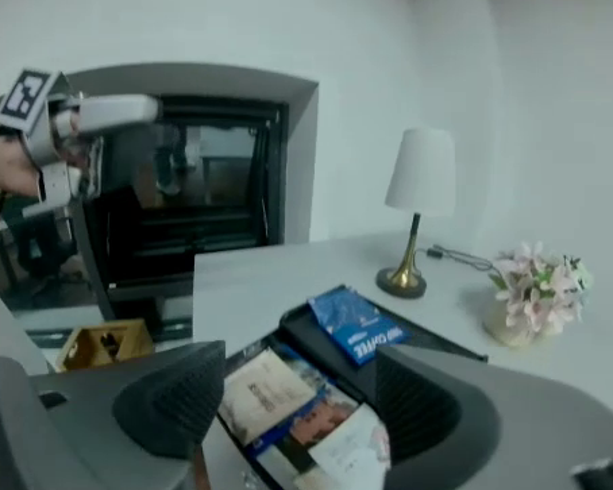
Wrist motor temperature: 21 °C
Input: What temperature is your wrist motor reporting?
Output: 21 °C
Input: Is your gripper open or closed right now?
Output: It's open.
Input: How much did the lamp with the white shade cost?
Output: I can't tell the lamp's price from a photo.
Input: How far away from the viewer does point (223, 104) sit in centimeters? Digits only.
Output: 71
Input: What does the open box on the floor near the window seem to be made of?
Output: Wood, by the look of it.
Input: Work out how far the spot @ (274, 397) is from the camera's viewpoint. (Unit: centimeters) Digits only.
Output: 19
